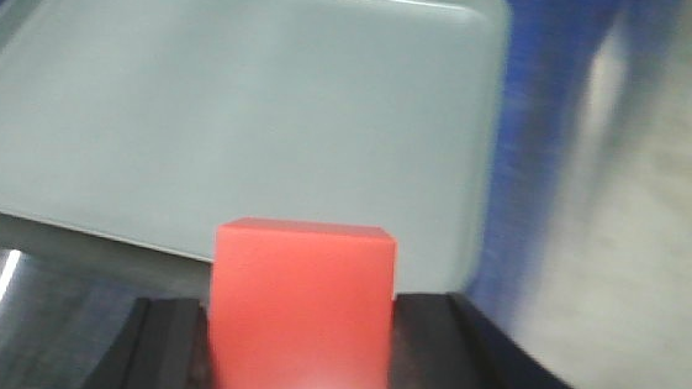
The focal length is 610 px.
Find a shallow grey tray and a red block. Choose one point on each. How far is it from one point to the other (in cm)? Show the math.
Shallow grey tray: pixel (153, 94), depth ~ 38.0 cm
Red block: pixel (301, 304), depth ~ 10.8 cm
Offset in the image plane ~ 11.5 cm
Depth offset = 38.0 - 10.8 = 27.2 cm
Total distance = sqrt(offset in the image plane**2 + depth offset**2) = sqrt(11.5**2 + 27.2**2) = 29.5 cm
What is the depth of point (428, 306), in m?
0.110
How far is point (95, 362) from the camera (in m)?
0.279
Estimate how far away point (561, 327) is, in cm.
27.8
